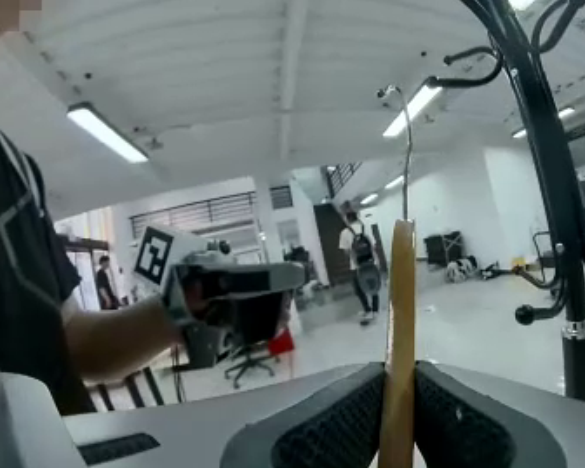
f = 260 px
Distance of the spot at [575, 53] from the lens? 1470 mm
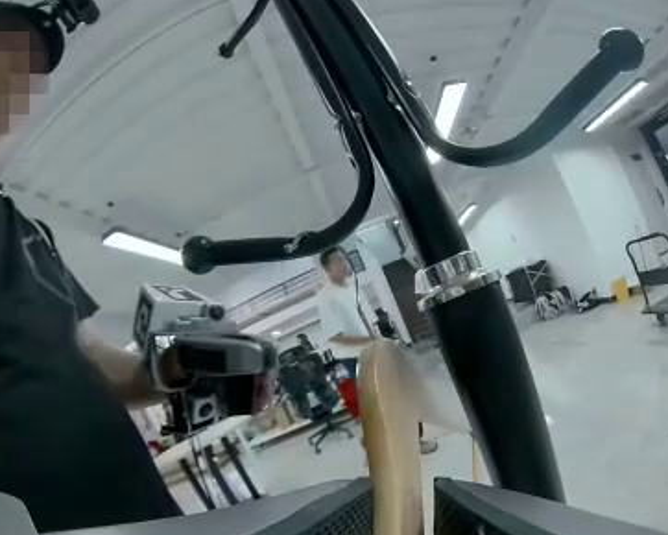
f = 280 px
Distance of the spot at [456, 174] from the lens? 4001 mm
